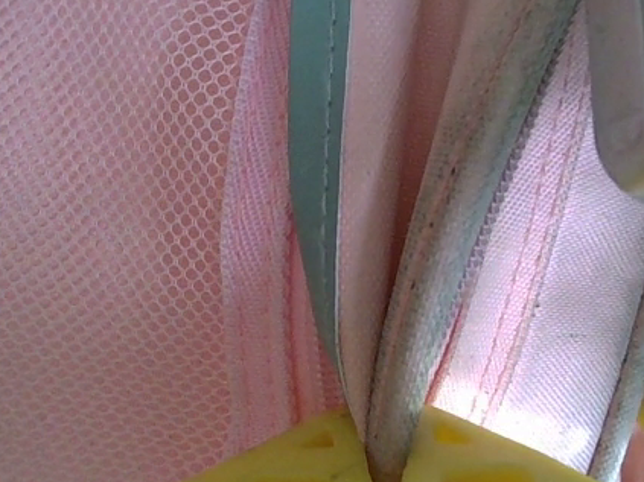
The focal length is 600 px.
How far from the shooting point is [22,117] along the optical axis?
0.111 meters

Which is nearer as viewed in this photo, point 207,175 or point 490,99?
point 490,99

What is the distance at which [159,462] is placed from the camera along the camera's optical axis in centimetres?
11.9

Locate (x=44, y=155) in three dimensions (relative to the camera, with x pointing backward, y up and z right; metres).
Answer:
(-0.112, 0.016, -0.050)

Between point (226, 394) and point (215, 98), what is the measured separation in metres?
0.056

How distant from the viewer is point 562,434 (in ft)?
0.375

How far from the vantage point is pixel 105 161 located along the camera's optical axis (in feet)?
0.370

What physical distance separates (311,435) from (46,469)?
2.55 inches

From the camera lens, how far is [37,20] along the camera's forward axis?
10.9 centimetres

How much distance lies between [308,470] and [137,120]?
2.78 inches

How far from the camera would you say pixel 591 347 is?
0.112 meters

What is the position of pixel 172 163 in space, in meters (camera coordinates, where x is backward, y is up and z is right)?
(-0.113, 0.014, -0.027)

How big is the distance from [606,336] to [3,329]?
0.372 ft

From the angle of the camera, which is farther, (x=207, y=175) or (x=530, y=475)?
(x=207, y=175)

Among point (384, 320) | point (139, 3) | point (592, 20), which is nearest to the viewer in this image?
point (592, 20)

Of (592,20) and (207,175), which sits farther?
(207,175)

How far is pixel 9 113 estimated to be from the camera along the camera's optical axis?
111 mm

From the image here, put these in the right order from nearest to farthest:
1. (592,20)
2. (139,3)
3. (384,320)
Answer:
(592,20)
(384,320)
(139,3)

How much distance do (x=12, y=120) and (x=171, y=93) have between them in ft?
0.095

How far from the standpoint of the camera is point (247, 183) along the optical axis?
0.359ft

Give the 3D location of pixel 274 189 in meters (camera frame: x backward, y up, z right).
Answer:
(-0.107, 0.009, -0.008)

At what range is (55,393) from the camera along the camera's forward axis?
117 mm
